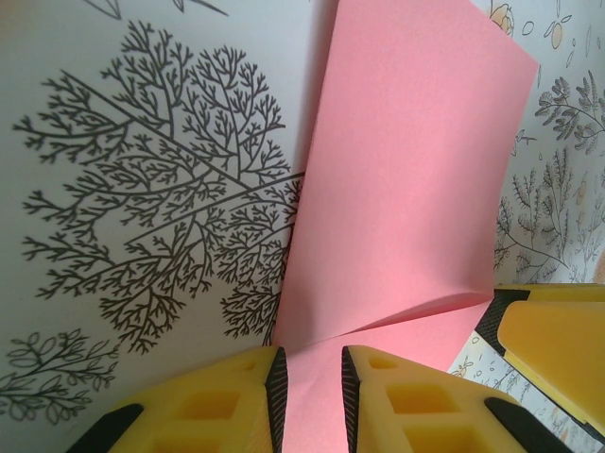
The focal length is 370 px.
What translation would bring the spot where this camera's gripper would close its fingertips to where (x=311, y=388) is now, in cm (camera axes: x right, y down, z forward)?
(0.0, 1.1, 0.9)

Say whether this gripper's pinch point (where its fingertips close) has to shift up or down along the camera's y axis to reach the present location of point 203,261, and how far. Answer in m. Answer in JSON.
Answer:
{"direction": "up", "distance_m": 0.027}

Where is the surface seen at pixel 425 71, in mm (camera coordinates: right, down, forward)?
(33, -43, 101)

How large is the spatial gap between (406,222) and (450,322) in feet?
0.18

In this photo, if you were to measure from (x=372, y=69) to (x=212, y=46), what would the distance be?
0.04m

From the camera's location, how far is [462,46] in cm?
10.9

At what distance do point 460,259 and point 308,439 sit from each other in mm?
81

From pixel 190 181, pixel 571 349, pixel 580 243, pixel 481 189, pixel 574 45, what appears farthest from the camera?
pixel 580 243

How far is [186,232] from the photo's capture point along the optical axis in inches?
2.85

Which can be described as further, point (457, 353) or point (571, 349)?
point (457, 353)

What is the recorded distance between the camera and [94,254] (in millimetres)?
63

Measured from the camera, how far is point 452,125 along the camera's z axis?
11.4cm

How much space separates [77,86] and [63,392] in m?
0.05

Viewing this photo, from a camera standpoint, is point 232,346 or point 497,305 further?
point 497,305

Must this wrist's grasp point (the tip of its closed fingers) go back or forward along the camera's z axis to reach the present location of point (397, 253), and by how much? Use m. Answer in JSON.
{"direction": "forward", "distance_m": 0.018}

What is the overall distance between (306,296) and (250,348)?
1.9 cm

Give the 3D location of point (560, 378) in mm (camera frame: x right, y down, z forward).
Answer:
(72, 43, 103)

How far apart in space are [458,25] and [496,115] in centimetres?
3.9

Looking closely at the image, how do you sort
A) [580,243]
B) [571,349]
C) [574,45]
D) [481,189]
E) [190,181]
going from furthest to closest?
[580,243] → [574,45] → [481,189] → [571,349] → [190,181]

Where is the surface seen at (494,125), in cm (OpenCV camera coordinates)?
(6.8, -3.7, 13.1)

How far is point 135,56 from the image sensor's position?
6.0 cm

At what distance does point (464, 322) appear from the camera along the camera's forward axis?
0.483ft

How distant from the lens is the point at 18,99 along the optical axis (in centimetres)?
5.3

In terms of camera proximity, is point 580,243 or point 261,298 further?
point 580,243

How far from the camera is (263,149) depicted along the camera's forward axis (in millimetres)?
79

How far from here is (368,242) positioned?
0.10 metres

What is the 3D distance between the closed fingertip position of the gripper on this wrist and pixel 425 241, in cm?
5.4
